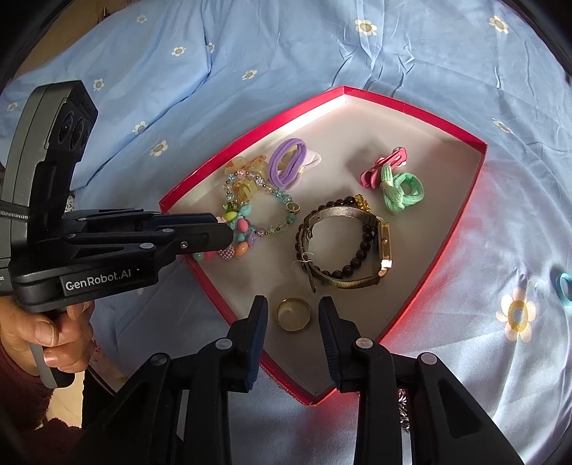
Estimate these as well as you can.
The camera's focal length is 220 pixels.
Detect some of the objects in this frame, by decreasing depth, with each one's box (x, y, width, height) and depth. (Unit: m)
1. red and white box: [160, 87, 327, 318], 0.229 m
2. purple hair tie: [268, 138, 39, 52], 0.187 m
3. pink hair clip: [360, 147, 47, 42], 0.163 m
4. green hair tie: [381, 163, 43, 52], 0.141 m
5. gold ring: [276, 298, 35, 34], 0.132 m

